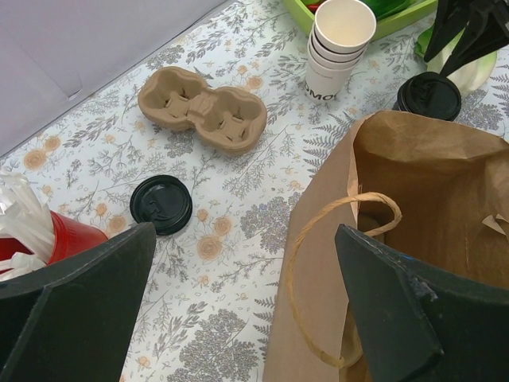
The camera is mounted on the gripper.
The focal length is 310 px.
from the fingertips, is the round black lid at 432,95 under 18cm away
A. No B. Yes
A
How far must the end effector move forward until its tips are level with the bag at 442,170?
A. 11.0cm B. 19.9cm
A
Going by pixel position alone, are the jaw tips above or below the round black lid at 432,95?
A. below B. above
A
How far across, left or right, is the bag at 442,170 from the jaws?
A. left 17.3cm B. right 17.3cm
B
